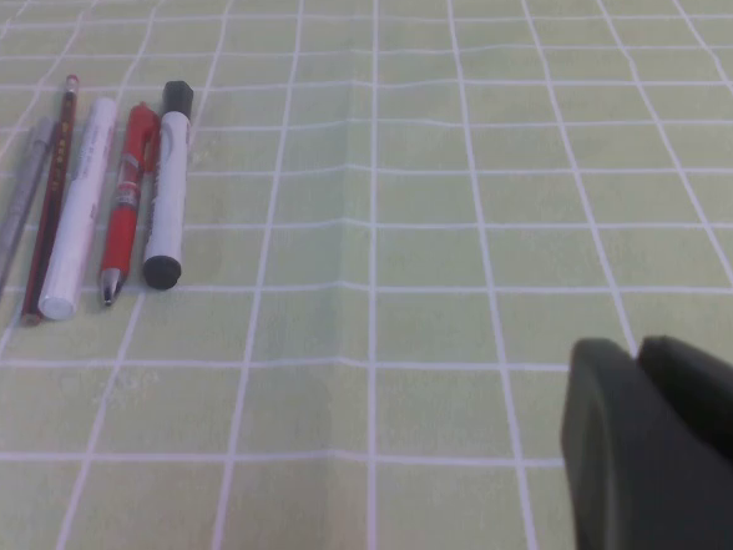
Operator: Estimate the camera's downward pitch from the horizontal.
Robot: 44°
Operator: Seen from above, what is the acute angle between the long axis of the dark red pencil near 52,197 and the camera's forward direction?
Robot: 10°
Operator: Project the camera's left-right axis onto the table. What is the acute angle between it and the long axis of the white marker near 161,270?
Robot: 83°
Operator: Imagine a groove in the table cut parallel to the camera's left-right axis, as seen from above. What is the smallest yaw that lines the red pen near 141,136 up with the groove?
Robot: 86°
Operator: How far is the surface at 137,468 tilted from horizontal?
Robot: 0°
